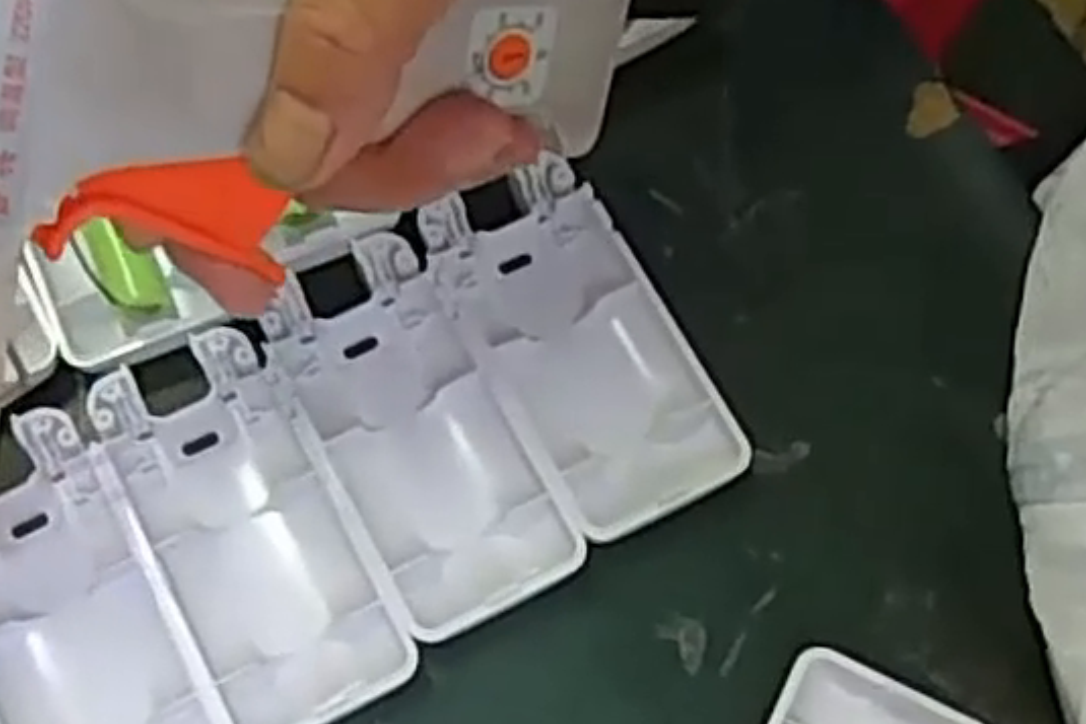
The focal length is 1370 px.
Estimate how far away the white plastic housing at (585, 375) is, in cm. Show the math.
Opposite edges: (455, 199), (653, 524)
Actual size ≈ 9.3 cm
Size in pixels = √((653 - 455)² + (524 - 199)²) = 381 px
Distance from the camera = focal length × actual size / size in pixels = 1370 × 9.3 / 381 = 33.4 cm
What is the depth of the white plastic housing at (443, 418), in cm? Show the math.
Opposite edges: (289, 293), (485, 621)
Actual size ≈ 9.1 cm
Size in pixels = √((485 - 289)² + (621 - 293)²) = 382 px
Distance from the camera = focal length × actual size / size in pixels = 1370 × 9.1 / 382 = 32.6 cm
